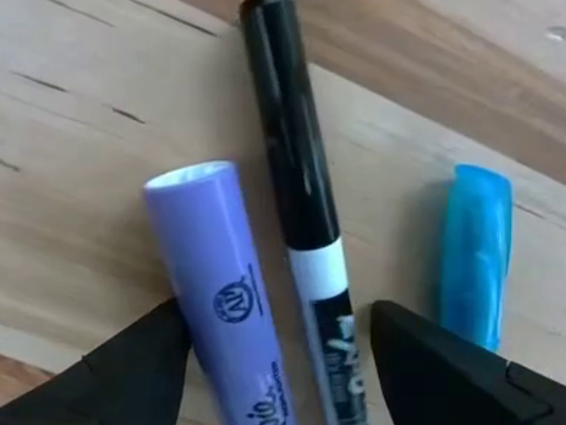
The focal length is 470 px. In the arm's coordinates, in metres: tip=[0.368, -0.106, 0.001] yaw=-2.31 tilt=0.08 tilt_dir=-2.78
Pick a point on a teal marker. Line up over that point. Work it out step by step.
Teal marker: at (474, 262)
Going straight down, the gripper lands at: (286, 325)
Error right in the image: about 0.036 m
Error up in the image: about 0.020 m
Image right, in the arm's axes = (cos(yaw), sin(yaw)) = (cos(-2.31), sin(-2.31)) = (-0.674, -0.739)
Image up, in the arm's axes = (-sin(yaw), cos(yaw)) = (0.739, -0.674)
Move = error right * image right + error up * image up = 0.036 * (-0.674, -0.739) + 0.020 * (0.739, -0.674) = (-0.009, -0.040) m
Target = tip + move = (0.368, -0.106) + (-0.009, -0.040) = (0.359, -0.146) m
Length of the move = sqrt((-0.009)^2 + (-0.040)^2) = 0.041 m
Lined up before the move (within 0.02 m)? 0.041 >= 0.02, so no
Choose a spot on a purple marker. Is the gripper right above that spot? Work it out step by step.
Purple marker: at (227, 343)
Going straight down, the gripper lands at: (286, 325)
Error right in the image: about -0.014 m
Error up in the image: about 0.006 m (as if seen from straight overhead; perspective puts the point's pixel below the landing spot)
Image right, in the arm's axes = (cos(yaw), sin(yaw)) = (cos(-2.31), sin(-2.31)) = (-0.674, -0.739)
Image up, in the arm's axes = (-sin(yaw), cos(yaw)) = (0.739, -0.674)
Move = error right * image right + error up * image up = -0.014 * (-0.674, -0.739) + 0.006 * (0.739, -0.674) = (0.014, 0.006) m
Target = tip + move = (0.368, -0.106) + (0.014, 0.006) = (0.382, -0.100) m
Length of the move = sqrt(0.014^2 + 0.006^2) = 0.015 m
Lined up (within 0.02 m)? 0.015 < 0.02, so yes
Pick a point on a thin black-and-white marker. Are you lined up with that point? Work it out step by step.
Thin black-and-white marker: at (305, 226)
Going straight down, the gripper lands at: (286, 325)
Error right in the image: about 0.001 m
Error up in the image: about 0.028 m
Image right, in the arm's axes = (cos(yaw), sin(yaw)) = (cos(-2.31), sin(-2.31)) = (-0.674, -0.739)
Image up, in the arm's axes = (-sin(yaw), cos(yaw)) = (0.739, -0.674)
Move = error right * image right + error up * image up = 0.001 * (-0.674, -0.739) + 0.028 * (0.739, -0.674) = (0.020, -0.020) m
Target = tip + move = (0.368, -0.106) + (0.020, -0.020) = (0.388, -0.126) m
Length of the move = sqrt(0.020^2 + (-0.020)^2) = 0.028 m
Lined up (within 0.02 m)? 0.028 >= 0.02, so no
